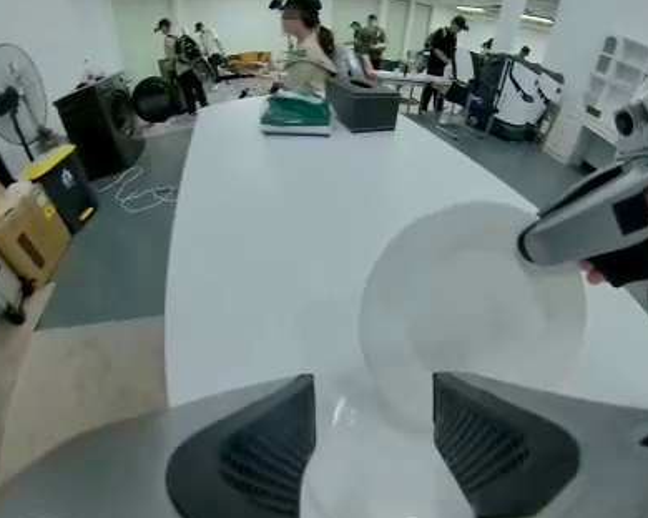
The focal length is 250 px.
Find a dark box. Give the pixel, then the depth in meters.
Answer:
(364,107), 0.505 meters

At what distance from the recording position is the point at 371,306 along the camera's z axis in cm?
14.0

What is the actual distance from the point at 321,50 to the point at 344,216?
1.313m

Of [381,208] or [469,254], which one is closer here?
[469,254]

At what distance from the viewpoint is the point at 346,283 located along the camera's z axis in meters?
0.264

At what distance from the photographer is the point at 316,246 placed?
0.301m

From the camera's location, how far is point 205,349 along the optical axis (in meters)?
0.219

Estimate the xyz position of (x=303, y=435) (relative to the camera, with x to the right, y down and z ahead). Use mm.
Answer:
(-10, 67, 85)

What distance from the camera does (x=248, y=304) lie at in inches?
9.87

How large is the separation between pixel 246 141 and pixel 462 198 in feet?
1.488

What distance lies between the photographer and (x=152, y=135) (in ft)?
8.645

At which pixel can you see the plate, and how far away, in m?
(486, 307), 0.132 m

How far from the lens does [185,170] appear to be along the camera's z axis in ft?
1.462

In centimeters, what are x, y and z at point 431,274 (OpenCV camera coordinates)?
(6.1, 0.9, 13.5)

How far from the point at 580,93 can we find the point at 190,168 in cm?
408.4

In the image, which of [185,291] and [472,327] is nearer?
[472,327]

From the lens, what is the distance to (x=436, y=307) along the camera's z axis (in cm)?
13.7

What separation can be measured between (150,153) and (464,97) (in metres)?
3.267

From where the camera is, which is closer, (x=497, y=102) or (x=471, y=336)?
(x=471, y=336)
